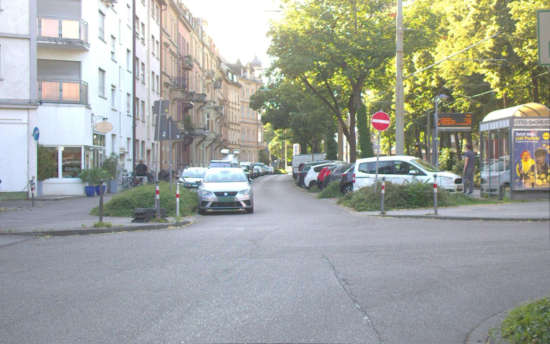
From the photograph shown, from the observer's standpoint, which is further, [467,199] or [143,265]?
[467,199]

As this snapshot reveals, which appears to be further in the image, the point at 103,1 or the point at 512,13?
the point at 512,13

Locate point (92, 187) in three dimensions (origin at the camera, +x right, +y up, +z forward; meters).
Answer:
(-8.46, -0.90, 45.98)

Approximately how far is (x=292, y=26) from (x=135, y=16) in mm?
12439

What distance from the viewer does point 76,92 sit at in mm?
47027

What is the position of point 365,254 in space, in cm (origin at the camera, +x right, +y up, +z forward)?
(137, -128, 1467)

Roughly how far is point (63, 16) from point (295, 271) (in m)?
36.7

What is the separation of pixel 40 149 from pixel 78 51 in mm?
7012

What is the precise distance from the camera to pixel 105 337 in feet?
26.9

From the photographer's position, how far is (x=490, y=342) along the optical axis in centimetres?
811

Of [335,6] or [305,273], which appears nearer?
[305,273]

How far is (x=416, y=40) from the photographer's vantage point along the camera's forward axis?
50.4 meters

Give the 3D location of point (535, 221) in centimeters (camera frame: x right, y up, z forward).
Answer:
(575, -116, 2153)

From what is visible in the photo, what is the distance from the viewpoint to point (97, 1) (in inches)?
1875

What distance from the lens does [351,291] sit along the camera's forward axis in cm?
1097

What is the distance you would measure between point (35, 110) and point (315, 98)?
33703 mm

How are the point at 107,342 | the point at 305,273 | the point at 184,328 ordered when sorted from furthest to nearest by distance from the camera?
the point at 305,273
the point at 184,328
the point at 107,342

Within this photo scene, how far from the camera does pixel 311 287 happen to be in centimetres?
1108

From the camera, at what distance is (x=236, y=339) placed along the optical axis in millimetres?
8140

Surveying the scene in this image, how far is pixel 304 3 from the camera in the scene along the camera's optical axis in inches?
2078

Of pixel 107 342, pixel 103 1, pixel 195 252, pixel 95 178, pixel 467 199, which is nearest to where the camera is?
pixel 107 342

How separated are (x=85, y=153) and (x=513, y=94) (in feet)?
97.7

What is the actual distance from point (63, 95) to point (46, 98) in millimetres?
4380
